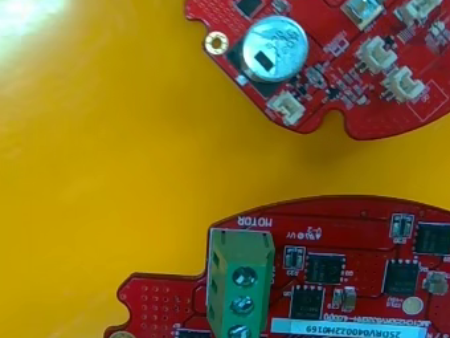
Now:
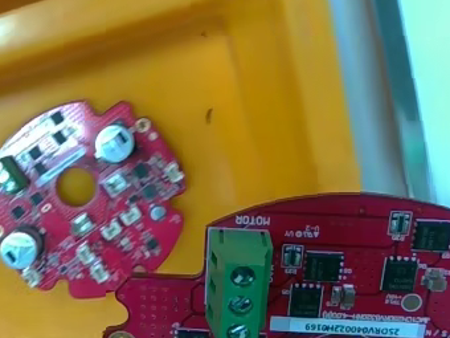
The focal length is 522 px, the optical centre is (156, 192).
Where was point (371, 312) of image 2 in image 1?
moved
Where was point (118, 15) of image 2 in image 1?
out of view
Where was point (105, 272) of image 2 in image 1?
[409, 85]
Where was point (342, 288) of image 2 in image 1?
moved
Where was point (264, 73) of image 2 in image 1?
out of view
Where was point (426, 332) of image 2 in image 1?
moved
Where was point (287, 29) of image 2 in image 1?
out of view
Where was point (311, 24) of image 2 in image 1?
out of view
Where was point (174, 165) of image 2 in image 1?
out of view
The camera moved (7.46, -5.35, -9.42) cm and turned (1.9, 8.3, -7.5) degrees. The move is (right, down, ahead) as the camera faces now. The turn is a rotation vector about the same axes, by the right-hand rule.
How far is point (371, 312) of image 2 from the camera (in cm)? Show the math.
Match in image 1: it moved, so can't triangulate
Depth by eye ≈ 11.0 cm
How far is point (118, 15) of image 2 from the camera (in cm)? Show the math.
Match in image 1: out of view, so can't triangulate
Depth by eye ≈ 17.2 cm
